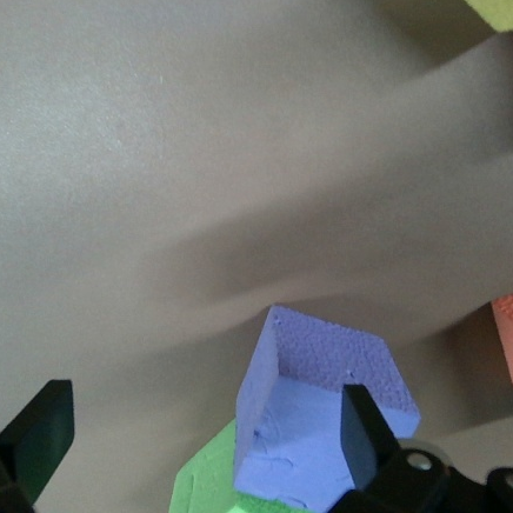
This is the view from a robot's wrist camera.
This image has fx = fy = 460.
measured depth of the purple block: 0.183m.
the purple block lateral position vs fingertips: Right by 0.031m.
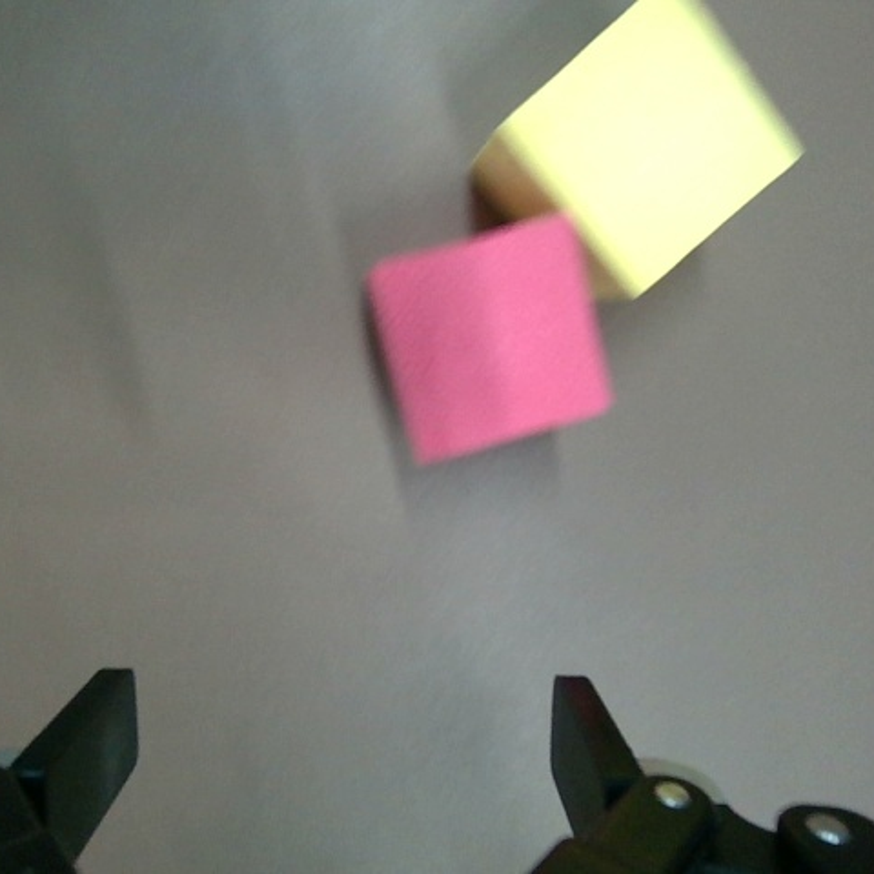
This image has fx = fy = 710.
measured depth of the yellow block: 0.198m.
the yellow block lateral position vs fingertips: Right by 0.084m.
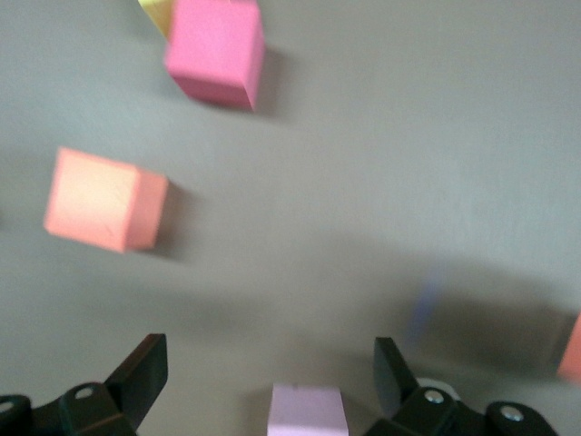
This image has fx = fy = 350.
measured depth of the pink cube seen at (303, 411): 0.272m.
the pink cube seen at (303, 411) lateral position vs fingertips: Right by 0.018m.
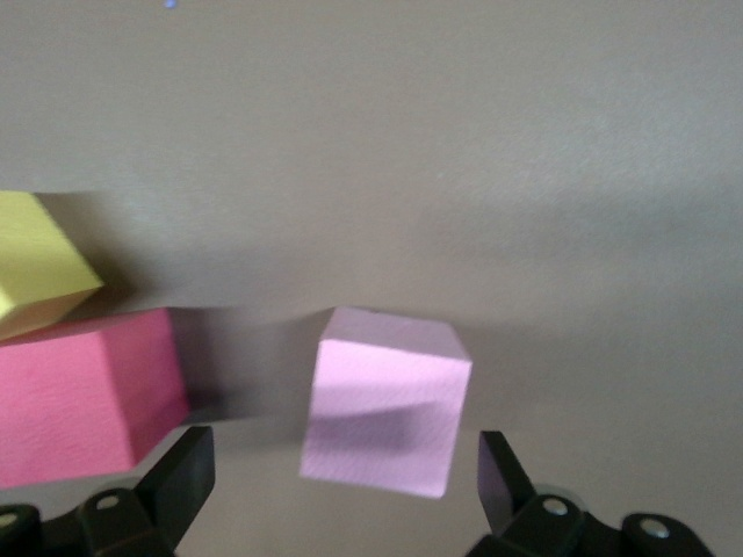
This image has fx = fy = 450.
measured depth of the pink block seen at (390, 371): 0.173m.
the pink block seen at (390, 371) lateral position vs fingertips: Right by 0.016m.
